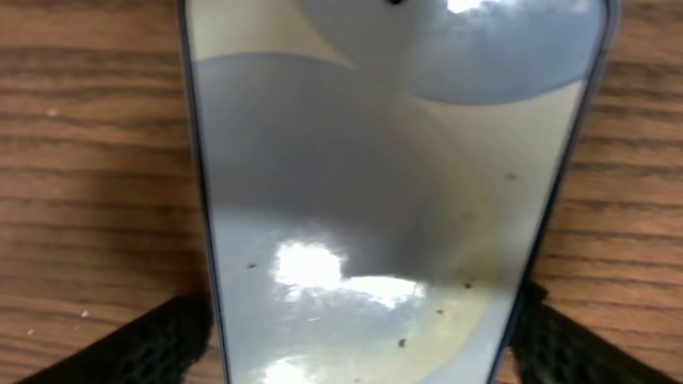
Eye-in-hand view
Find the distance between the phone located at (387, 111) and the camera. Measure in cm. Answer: about 6.5 cm
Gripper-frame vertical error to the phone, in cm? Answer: up 5.7 cm
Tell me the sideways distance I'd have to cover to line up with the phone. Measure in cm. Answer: right 1.0 cm
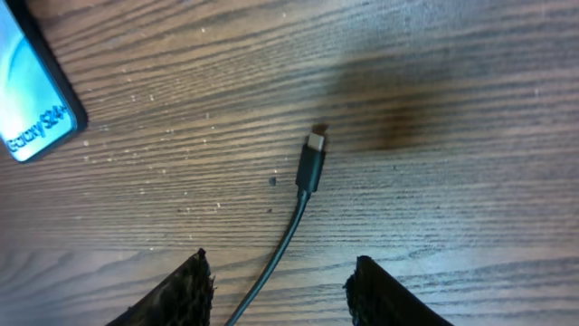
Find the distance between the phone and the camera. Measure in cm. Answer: about 17.7 cm
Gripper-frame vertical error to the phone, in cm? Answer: up 2.4 cm
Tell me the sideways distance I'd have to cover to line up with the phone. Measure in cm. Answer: left 14.9 cm
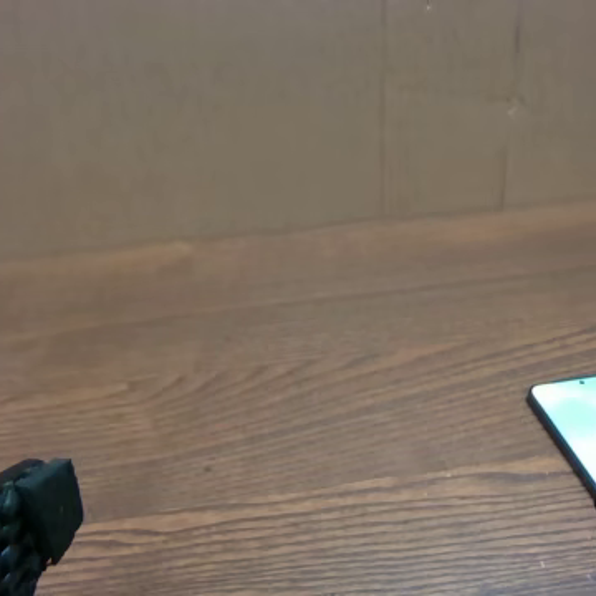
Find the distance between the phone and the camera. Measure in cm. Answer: about 33.6 cm
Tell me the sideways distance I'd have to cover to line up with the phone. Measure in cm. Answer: right 16.7 cm
